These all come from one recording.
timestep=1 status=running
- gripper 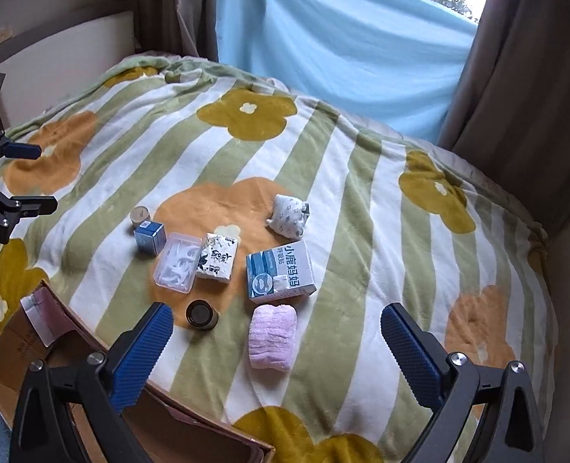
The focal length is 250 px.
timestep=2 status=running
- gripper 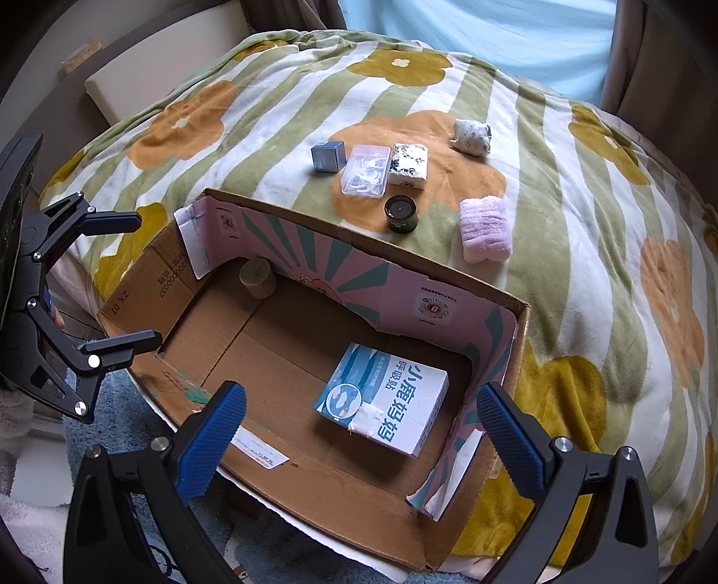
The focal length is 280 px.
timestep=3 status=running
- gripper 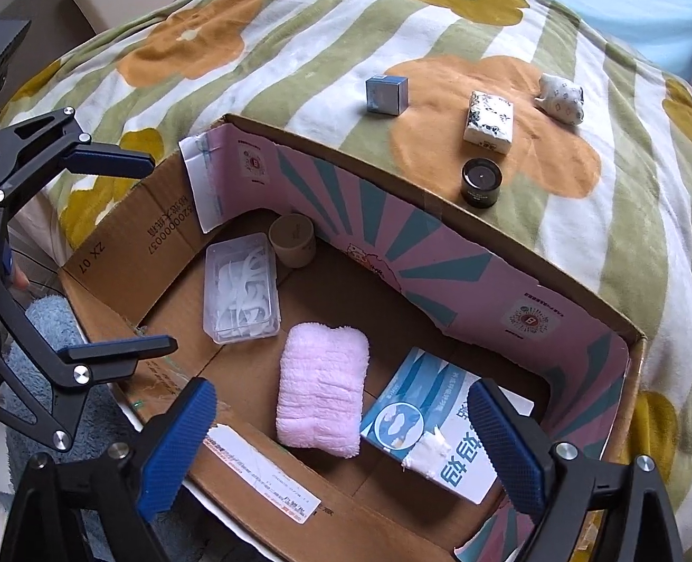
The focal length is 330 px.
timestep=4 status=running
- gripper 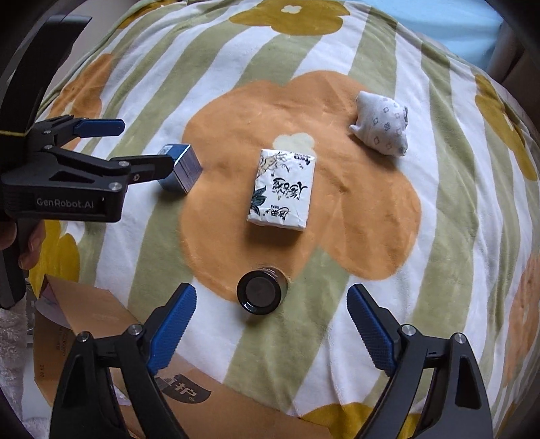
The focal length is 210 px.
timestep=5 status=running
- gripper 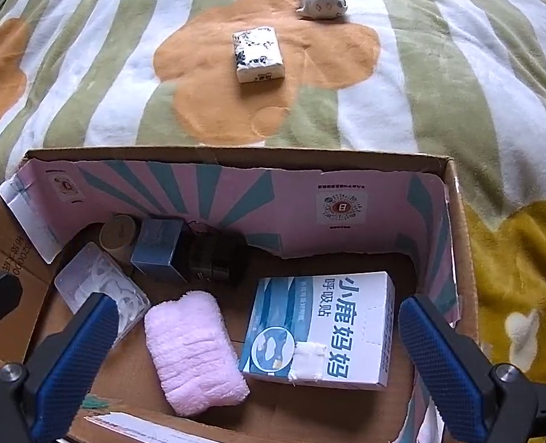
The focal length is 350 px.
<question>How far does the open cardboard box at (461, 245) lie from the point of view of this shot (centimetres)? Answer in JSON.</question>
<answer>{"answer_cm": 13.7}</answer>
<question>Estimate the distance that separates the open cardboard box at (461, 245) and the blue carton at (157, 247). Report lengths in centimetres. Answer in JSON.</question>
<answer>{"answer_cm": 18.9}</answer>
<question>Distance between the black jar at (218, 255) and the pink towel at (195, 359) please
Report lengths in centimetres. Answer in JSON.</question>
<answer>{"answer_cm": 7.4}</answer>
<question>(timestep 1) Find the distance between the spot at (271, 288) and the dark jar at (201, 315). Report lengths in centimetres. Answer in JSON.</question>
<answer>{"answer_cm": 9.1}</answer>
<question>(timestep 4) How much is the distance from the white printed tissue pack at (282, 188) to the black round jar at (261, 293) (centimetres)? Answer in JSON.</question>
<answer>{"answer_cm": 8.3}</answer>
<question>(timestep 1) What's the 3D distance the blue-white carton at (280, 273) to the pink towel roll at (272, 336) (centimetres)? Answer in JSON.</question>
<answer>{"answer_cm": 8.3}</answer>
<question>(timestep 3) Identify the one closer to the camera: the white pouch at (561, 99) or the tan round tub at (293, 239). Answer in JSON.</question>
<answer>{"answer": "tan round tub"}</answer>
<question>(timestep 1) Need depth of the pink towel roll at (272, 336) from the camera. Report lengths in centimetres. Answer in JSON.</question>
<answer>{"answer_cm": 25.0}</answer>
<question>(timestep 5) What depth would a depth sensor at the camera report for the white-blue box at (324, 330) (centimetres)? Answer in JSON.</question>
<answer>{"answer_cm": 18.1}</answer>
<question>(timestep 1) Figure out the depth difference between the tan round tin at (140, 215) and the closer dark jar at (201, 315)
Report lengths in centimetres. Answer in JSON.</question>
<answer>{"answer_cm": 4.7}</answer>
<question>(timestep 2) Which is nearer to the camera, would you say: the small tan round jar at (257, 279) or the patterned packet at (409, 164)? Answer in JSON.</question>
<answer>{"answer": "small tan round jar"}</answer>
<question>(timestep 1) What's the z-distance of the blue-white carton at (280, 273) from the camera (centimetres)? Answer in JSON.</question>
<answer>{"answer_cm": 30.5}</answer>
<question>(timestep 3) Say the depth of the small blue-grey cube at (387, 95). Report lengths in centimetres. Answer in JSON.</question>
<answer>{"answer_cm": 25.7}</answer>
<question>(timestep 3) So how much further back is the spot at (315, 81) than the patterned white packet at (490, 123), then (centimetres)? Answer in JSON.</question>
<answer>{"answer_cm": 4.0}</answer>
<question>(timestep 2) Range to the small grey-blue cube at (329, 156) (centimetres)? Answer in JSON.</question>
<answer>{"answer_cm": 28.8}</answer>
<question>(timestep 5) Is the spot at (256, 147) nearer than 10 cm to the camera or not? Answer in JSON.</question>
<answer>{"answer": false}</answer>
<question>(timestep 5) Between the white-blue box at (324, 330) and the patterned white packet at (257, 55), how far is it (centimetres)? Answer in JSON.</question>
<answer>{"answer_cm": 26.3}</answer>
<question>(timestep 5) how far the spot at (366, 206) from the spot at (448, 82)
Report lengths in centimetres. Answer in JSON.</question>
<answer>{"answer_cm": 17.0}</answer>
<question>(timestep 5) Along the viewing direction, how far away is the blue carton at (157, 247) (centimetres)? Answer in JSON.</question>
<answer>{"answer_cm": 23.5}</answer>
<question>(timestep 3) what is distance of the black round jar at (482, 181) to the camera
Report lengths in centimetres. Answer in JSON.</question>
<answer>{"answer_cm": 22.9}</answer>
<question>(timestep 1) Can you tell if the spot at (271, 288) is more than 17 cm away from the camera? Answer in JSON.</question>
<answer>{"answer": true}</answer>
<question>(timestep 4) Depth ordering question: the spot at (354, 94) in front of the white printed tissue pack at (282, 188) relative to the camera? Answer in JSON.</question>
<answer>{"answer": false}</answer>
